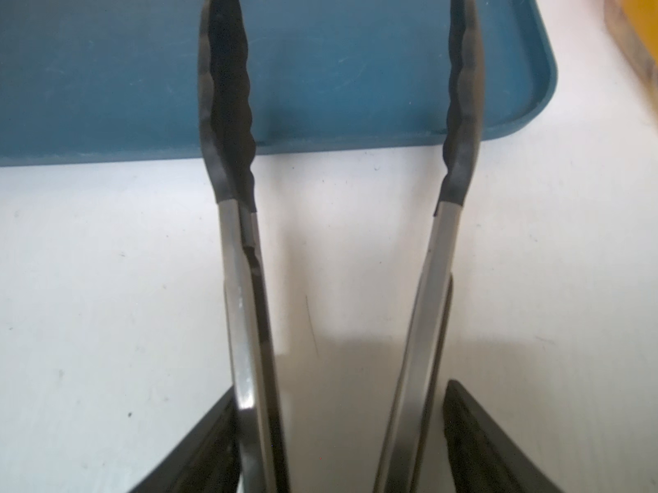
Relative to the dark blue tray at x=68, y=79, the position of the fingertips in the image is lower.
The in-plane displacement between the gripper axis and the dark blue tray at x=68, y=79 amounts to 16.2 centimeters left and 9.5 centimeters up.
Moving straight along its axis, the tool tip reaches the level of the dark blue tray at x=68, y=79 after 12.0 centimeters.
